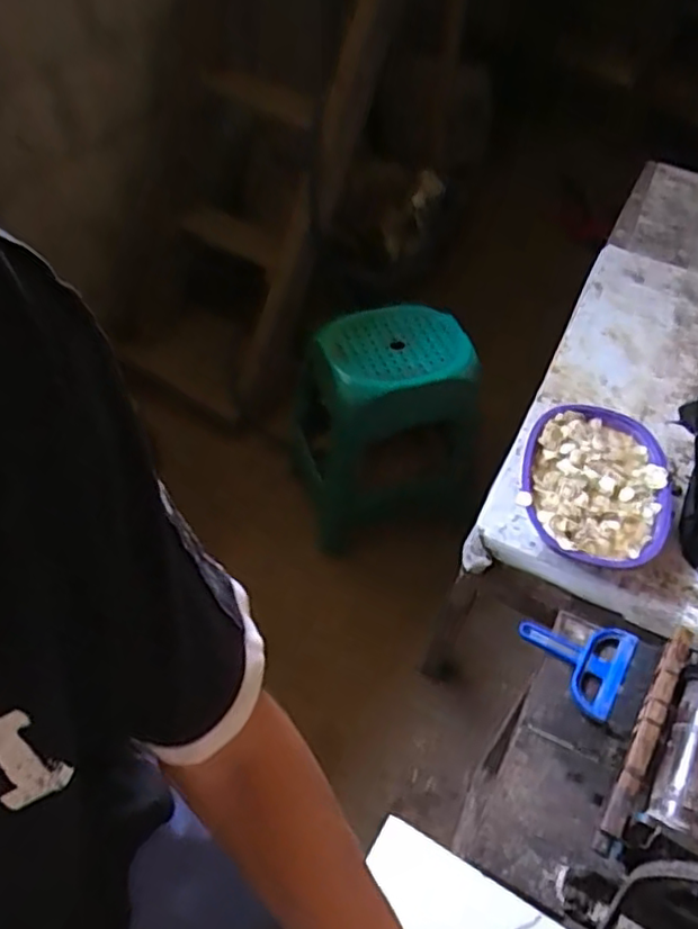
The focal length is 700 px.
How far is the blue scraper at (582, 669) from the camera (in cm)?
93.4
